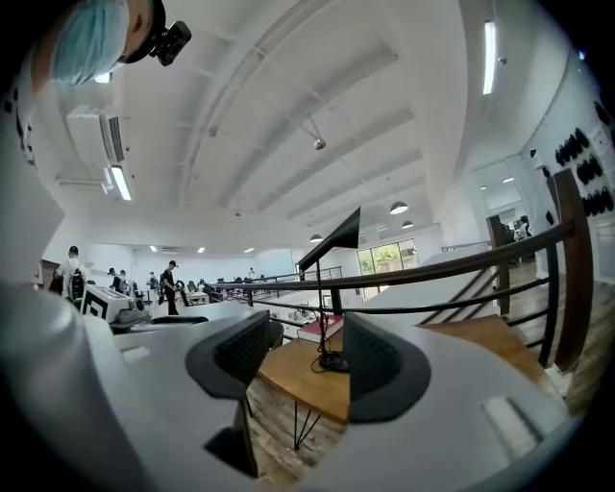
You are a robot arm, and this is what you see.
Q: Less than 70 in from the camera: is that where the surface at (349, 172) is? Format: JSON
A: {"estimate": false}
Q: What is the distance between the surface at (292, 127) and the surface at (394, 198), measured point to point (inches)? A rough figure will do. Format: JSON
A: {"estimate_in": 186}
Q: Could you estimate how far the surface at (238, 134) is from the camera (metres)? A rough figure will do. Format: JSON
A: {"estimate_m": 2.28}
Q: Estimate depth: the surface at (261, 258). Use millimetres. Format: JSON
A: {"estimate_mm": 6365}
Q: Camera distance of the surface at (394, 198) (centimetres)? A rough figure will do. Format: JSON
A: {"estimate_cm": 514}
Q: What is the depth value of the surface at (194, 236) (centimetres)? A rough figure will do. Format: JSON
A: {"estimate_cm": 395}
